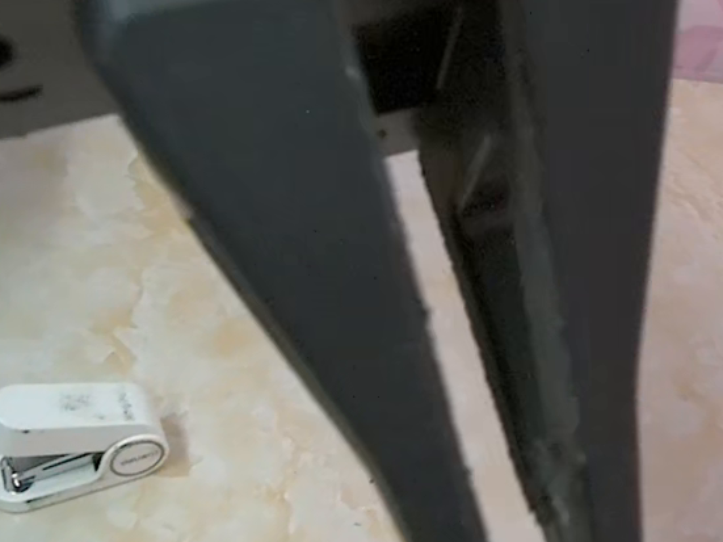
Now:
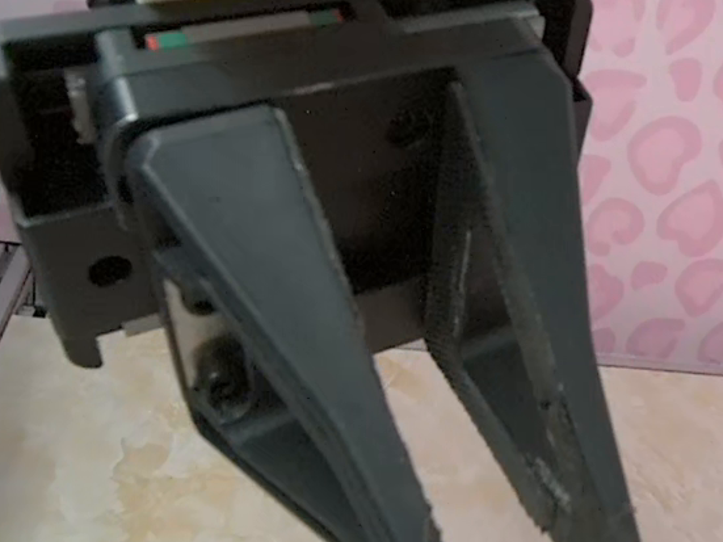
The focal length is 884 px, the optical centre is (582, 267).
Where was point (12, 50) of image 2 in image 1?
moved
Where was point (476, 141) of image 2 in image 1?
moved
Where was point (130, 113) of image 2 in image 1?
moved
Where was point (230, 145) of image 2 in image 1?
moved
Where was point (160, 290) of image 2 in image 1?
moved
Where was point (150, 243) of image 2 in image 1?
moved
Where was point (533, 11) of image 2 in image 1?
moved
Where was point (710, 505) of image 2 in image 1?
out of view
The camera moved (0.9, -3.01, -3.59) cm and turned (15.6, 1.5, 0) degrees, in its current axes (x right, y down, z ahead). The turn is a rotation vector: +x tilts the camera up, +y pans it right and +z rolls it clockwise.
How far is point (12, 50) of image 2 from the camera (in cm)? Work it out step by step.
Match in image 1: it moved, so can't triangulate
Depth ~ 12.7 cm
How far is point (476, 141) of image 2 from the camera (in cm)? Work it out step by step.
Match in image 1: it moved, so can't triangulate
Depth ~ 14.0 cm
